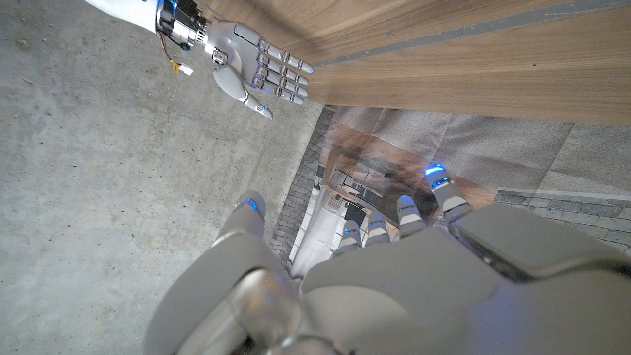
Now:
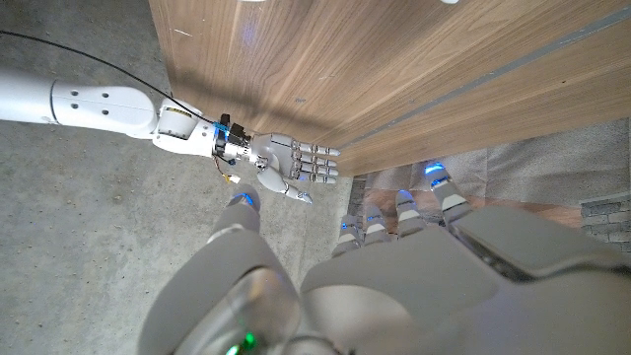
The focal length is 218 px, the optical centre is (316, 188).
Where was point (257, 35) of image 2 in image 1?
out of view
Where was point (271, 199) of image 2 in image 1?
[229, 103]
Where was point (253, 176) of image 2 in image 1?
[210, 68]
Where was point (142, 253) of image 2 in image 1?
[65, 122]
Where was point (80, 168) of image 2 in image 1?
out of view
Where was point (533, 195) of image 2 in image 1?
[468, 172]
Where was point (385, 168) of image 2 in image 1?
[355, 104]
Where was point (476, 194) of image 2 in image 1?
[425, 157]
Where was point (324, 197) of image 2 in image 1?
[290, 118]
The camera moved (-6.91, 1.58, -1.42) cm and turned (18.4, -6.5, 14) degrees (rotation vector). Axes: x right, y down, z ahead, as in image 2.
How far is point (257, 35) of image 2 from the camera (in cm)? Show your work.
Match in image 1: out of view, so can't triangulate
Estimated depth ≈ 32.4 cm
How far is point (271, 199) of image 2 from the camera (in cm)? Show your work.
Match in image 1: (229, 103)
Lens distortion: small, but non-square pixels can throw off triangulation
Estimated depth ≈ 91.3 cm
